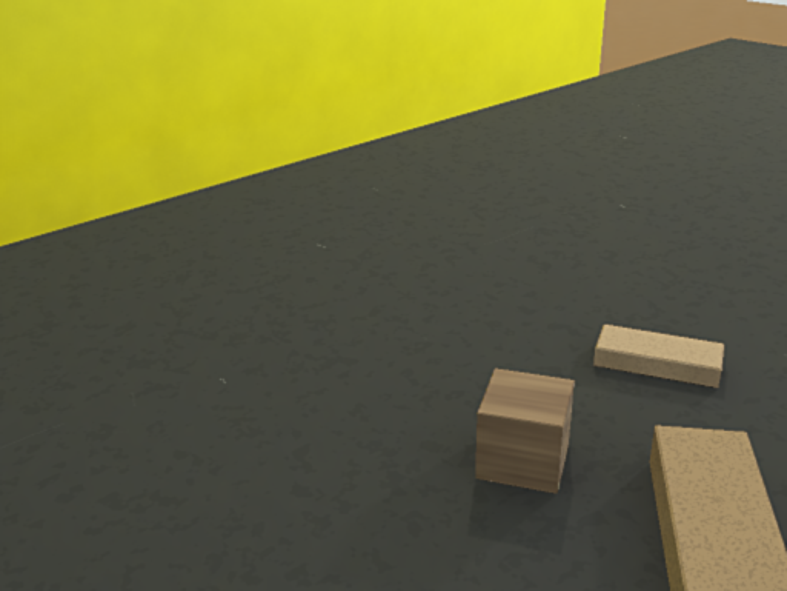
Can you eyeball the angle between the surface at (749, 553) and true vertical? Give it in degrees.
90

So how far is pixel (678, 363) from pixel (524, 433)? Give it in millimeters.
99

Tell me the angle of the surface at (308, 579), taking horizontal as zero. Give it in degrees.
0

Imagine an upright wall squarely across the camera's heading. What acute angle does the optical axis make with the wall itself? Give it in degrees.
62

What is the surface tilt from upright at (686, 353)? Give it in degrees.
90

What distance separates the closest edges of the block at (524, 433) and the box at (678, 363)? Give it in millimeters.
58

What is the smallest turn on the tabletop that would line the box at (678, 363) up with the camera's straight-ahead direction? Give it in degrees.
68

